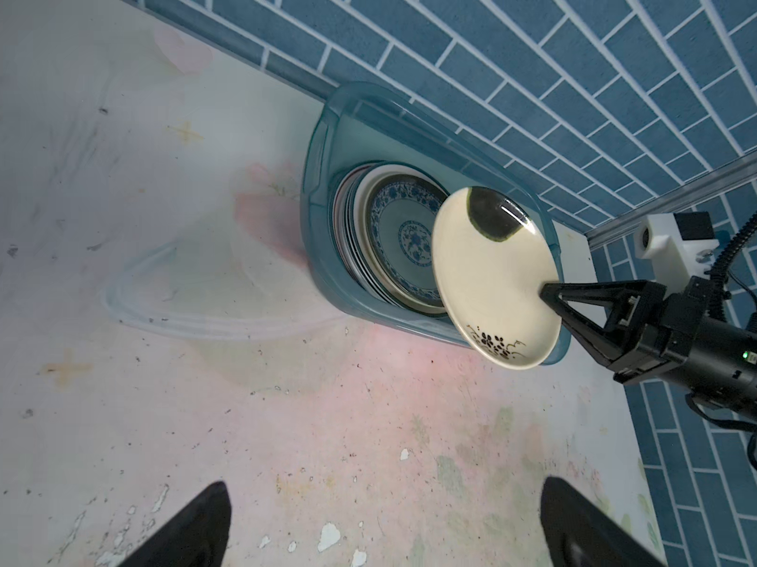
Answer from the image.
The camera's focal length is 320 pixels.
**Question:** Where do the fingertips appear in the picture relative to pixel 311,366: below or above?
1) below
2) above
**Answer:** 1

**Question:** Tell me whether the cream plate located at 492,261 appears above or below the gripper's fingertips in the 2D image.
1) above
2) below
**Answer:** 1

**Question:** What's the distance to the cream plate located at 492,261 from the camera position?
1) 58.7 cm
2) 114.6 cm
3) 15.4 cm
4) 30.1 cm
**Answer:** 4

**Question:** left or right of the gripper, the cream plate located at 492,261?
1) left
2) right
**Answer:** 2

